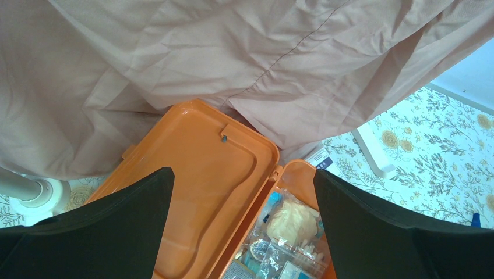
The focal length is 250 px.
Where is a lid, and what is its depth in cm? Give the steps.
Location: (220, 157)
Opposite edges: (141, 142), (235, 231)
Size in pixels = sqrt((235 - 141)^2 + (231 - 142)^2) = 129 px
True size: about 15.9 cm
Distance = focal length * true size / size in pixels = 250 * 15.9 / 129 = 30.8 cm
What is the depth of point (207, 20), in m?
0.20
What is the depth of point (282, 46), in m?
0.22
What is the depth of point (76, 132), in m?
0.30
